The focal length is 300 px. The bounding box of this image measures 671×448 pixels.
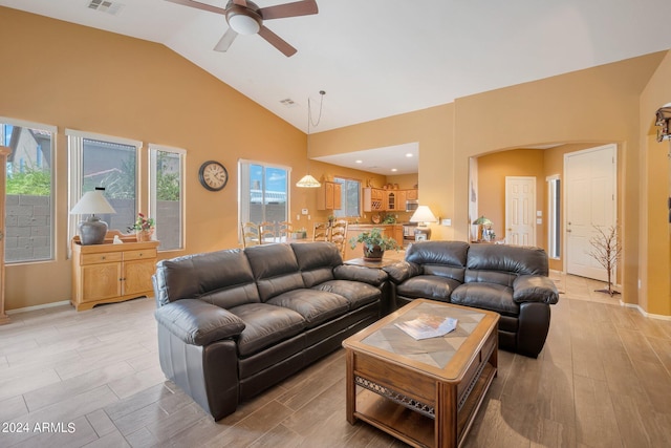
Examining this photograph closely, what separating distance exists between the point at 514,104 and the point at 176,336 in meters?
5.35

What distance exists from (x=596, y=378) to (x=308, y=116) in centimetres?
625

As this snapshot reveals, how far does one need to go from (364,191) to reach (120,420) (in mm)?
8231

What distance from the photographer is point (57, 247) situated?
4102 millimetres

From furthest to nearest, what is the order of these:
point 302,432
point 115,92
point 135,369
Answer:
point 115,92, point 135,369, point 302,432

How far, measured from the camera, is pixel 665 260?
141 inches

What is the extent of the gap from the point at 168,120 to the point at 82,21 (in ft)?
5.10

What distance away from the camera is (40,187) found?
3.97m

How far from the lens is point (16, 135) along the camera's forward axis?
3.80 m

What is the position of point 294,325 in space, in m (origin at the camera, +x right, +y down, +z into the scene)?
(-0.31, 0.77, 2.23)

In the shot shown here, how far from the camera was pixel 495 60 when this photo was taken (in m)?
4.11

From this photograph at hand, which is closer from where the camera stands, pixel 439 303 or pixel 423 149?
pixel 439 303

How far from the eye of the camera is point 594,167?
5.54 m

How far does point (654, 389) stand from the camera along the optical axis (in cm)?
215

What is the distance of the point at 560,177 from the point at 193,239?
749cm

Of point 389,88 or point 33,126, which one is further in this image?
point 389,88

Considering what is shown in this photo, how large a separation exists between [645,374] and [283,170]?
21.3 ft

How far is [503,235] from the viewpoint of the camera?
671 cm

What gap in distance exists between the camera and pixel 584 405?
6.49ft

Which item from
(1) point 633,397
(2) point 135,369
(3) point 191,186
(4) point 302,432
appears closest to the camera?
(4) point 302,432

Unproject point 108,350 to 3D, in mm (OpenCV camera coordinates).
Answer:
(-2122, 1186, 2764)

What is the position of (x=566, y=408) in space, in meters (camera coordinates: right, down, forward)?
(1.52, 1.21, 1.94)

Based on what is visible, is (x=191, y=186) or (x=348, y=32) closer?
(x=348, y=32)
